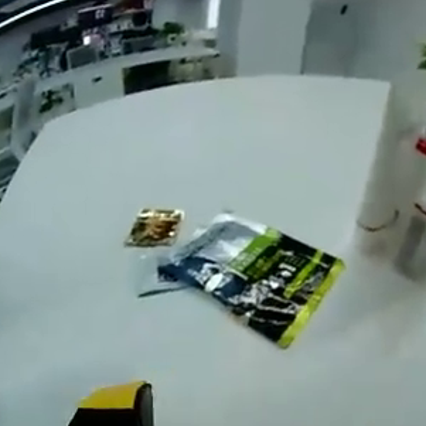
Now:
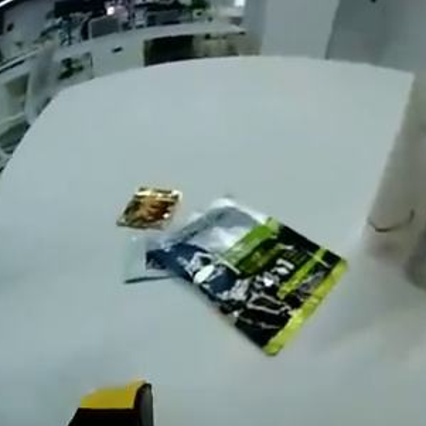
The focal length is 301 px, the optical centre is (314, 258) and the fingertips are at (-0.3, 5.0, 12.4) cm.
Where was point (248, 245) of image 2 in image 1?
[251, 253]
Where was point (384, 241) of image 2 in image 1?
[374, 239]
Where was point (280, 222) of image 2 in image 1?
[279, 231]
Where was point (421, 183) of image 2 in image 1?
[402, 184]
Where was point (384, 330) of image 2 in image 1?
[381, 320]
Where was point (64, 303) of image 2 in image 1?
[79, 321]
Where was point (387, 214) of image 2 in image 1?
[375, 215]
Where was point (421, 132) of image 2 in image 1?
[399, 137]
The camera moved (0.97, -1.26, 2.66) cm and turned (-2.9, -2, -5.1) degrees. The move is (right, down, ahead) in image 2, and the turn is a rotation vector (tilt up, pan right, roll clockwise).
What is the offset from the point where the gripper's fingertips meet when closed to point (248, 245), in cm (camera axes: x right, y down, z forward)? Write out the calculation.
In image 1: (251, 253)
Lens distortion: small
Without the rotation = (251, 253) rotated by (2.9, 2, 5.1) degrees = (263, 233)
Disparity in x = 263 − 248 = 15 px
Pixels from centre = 263 − 314 = -51 px
Depth = (focal length × move right − pixels from centre × move ahead) ÷ disparity = (301 × 0.97 − (-51) × 2.66) ÷ 15 = (291.97 − (-135.66)) ÷ 15 = 427.63 ÷ 15 = 28.5 cm
Right of the camera = (x − centre x) × depth ÷ focal length = (248 − 314) × 28.5 ÷ 301 = -6.2 cm
Down from the camera = (y − centre y) × depth ÷ focal length = (245 − 258) × 28.5 ÷ 301 = -1.2 cm
Offset = (right, down, depth) − fingertips = (-6.2, -1.2, 28.5) − (-0.3, 5.0, 12.4) = (-5.9, -6.2, 16.1) cm
Between the fingers? no
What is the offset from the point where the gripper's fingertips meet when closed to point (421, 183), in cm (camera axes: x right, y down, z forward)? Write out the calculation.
In image 1: (402, 184)
Lens distortion: too large to triangulate
Depth by eye ≈ 25.4 cm
Right of the camera ≈ 9.7 cm
Down from the camera ≈ -6.8 cm
Offset = (right, down, depth) − fingertips = (9.7, -6.8, 25.4) − (-0.3, 5.0, 12.4) = (10.0, -11.8, 13.0) cm
Between the fingers? no
